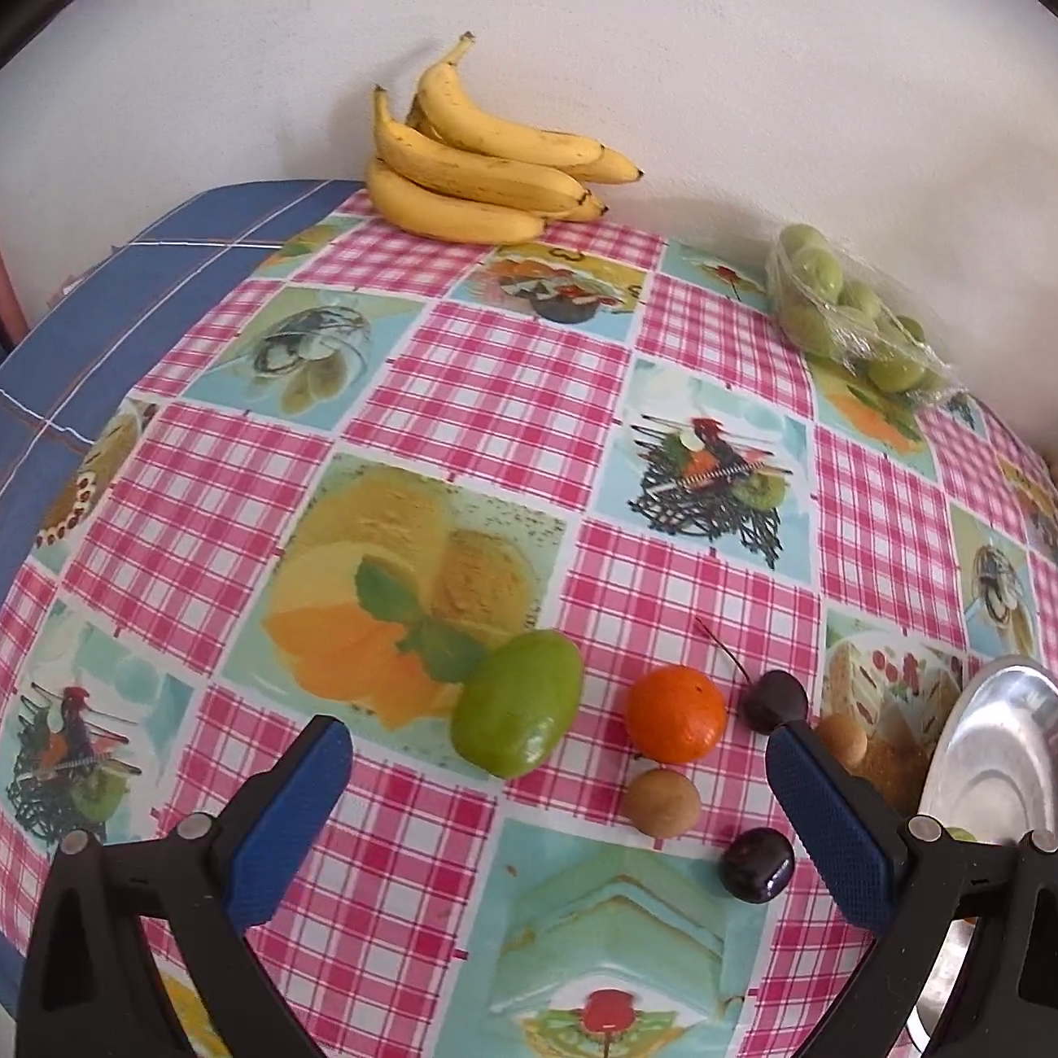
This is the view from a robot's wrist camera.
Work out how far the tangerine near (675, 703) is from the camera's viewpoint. 16.0 cm.
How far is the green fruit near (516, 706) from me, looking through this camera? 15.0 cm.
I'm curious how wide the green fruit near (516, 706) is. 3.5 cm.
